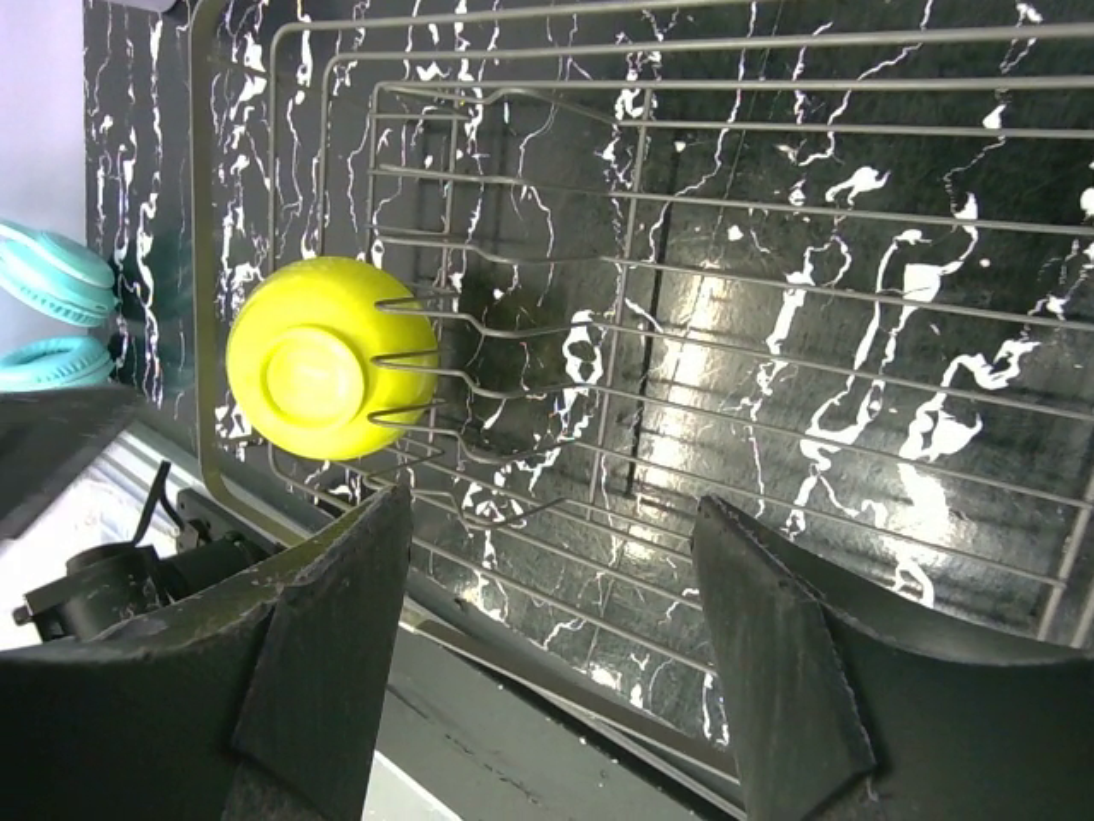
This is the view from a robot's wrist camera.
Does the bowl near (310, 332) fit in 2 in of space side to side?
Nope
